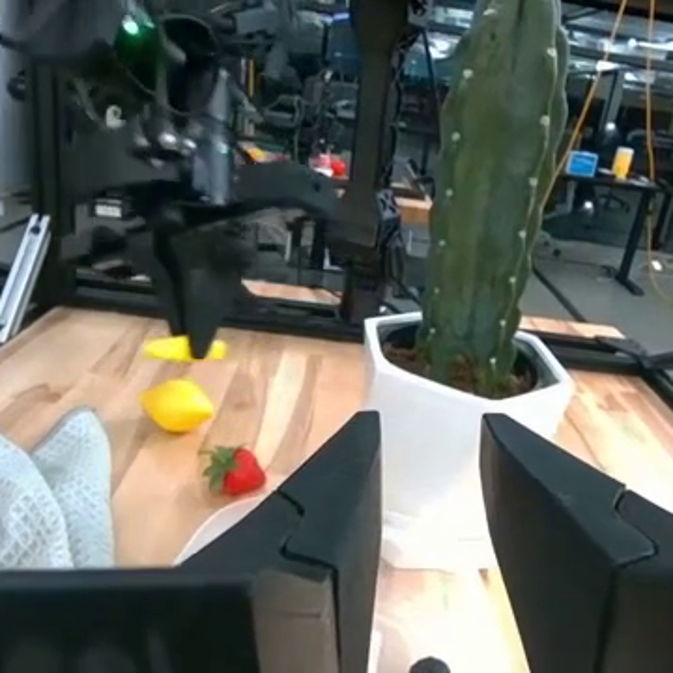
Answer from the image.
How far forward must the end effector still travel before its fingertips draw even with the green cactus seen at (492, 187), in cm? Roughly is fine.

26 cm

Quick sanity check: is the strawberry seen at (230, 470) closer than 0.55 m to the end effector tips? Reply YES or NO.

YES

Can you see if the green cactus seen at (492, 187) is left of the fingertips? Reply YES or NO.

NO

